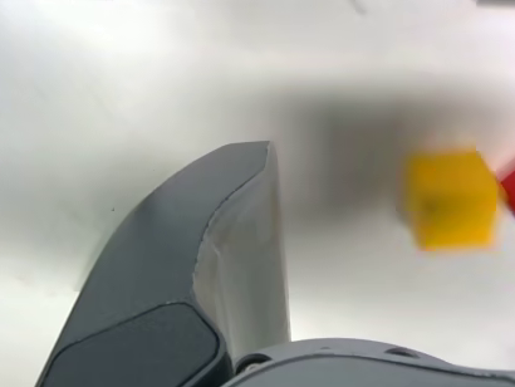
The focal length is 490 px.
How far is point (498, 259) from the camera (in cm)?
33.0
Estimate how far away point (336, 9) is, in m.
0.229
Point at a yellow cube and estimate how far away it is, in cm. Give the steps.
Location: (452, 187)
Opposite edges: (449, 152), (455, 248)
Apparent span = √((455 - 449)² + (248 - 152)²) = 96 px
Actual span ≈ 5.3 cm
Distance from the camera = focal length · actual span / apparent span = 490 · 5.3 / 96 = 27.1 cm
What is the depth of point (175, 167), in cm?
28.3
